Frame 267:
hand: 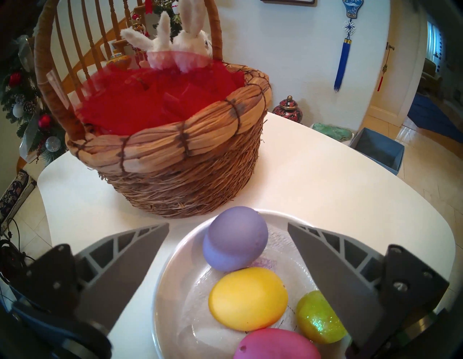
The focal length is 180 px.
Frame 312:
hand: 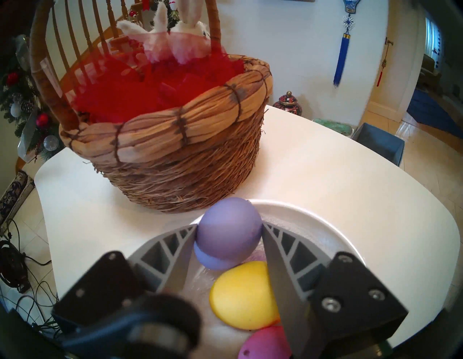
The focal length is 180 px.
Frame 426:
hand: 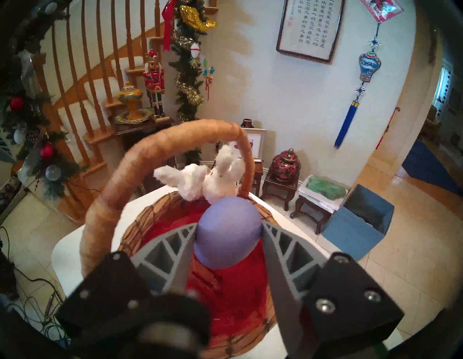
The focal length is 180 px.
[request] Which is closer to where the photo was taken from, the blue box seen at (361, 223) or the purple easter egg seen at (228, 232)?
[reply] The purple easter egg
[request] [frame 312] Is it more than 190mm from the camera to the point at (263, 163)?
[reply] Yep
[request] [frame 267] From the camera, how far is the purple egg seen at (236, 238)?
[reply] 112mm
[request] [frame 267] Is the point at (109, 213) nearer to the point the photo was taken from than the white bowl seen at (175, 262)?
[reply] Nope
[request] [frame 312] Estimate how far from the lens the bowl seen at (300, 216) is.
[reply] 130mm
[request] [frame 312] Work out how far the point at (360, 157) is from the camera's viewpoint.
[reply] 245mm
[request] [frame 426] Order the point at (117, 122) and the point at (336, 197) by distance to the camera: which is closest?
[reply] The point at (117, 122)
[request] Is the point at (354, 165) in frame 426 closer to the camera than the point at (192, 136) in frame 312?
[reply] Nope
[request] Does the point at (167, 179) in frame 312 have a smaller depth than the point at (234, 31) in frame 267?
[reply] Yep
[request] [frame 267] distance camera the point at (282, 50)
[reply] 1124mm
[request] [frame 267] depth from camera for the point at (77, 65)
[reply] 886mm
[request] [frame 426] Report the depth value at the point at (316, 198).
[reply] 1160mm
